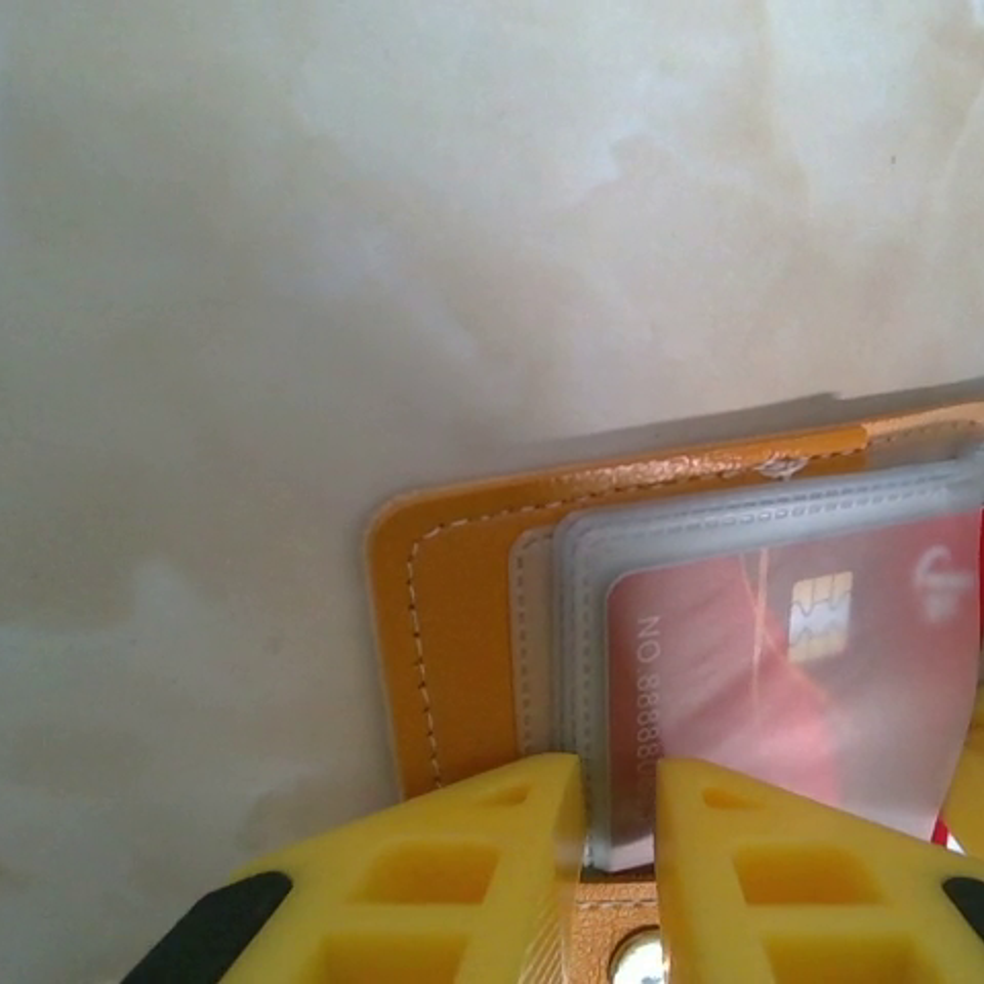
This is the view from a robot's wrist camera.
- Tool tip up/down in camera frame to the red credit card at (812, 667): Up.
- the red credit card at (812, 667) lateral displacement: Right: 0.9 inches.
